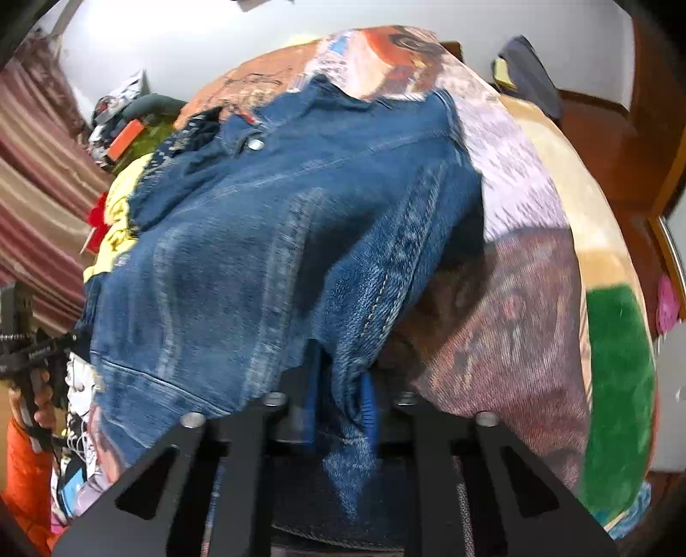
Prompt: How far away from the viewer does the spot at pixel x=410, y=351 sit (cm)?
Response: 13 cm

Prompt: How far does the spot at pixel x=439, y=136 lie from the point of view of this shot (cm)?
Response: 16 cm

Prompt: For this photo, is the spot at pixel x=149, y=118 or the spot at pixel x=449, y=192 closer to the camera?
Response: the spot at pixel x=449, y=192

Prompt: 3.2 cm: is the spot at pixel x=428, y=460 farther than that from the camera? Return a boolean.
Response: true

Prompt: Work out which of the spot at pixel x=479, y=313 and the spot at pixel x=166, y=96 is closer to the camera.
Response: the spot at pixel x=479, y=313

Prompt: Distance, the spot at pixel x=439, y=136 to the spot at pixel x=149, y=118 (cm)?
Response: 178 cm

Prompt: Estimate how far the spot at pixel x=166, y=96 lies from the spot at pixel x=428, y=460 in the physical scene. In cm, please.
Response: 194 cm

